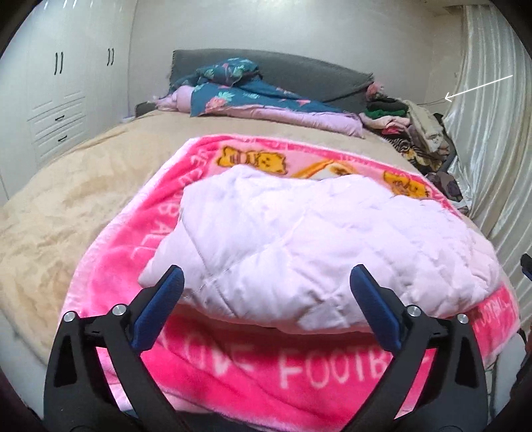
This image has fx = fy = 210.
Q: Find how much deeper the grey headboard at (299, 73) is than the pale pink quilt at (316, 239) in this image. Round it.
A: 58 inches.
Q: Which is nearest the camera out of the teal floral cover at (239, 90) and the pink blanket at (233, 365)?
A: The pink blanket.
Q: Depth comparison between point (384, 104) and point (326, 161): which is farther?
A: Point (384, 104).
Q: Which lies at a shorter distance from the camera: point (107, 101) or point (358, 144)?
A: Point (358, 144).
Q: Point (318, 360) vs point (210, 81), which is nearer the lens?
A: Point (318, 360).
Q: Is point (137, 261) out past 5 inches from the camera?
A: Yes.
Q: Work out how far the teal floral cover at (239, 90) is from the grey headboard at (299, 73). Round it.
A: 32 inches.
